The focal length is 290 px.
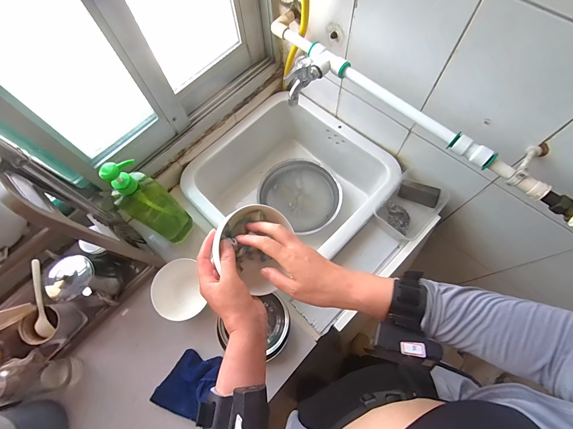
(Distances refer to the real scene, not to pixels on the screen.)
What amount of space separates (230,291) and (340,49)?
0.57m

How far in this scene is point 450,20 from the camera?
0.45 meters

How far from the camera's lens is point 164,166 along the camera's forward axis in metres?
0.73

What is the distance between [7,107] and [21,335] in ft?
1.45

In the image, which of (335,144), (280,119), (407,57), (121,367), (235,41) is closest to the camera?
(407,57)

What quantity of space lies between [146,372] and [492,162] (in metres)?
0.81

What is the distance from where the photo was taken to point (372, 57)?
62.1 centimetres

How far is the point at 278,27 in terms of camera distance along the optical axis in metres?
0.63

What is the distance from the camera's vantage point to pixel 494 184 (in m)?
0.62

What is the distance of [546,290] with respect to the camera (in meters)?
0.76

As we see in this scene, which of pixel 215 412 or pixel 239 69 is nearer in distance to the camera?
pixel 215 412

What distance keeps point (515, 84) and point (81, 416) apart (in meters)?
1.02

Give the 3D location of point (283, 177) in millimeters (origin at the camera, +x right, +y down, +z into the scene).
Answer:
(-9, -117, 910)

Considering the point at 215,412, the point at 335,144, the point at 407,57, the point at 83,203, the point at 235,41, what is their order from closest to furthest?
1. the point at 215,412
2. the point at 83,203
3. the point at 407,57
4. the point at 235,41
5. the point at 335,144

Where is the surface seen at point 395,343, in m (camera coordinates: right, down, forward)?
(0.115, 0.136, 0.308)

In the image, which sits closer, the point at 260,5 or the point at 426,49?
the point at 426,49

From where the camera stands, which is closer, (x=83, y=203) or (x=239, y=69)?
(x=83, y=203)

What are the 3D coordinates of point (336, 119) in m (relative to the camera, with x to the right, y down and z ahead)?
(0.141, -0.266, 0.818)

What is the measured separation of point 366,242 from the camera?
739 mm

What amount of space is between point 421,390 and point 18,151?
23.44 inches

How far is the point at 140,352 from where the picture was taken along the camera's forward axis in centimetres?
65.5

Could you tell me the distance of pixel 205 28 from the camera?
66.5cm

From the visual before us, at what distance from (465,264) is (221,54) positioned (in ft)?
3.11
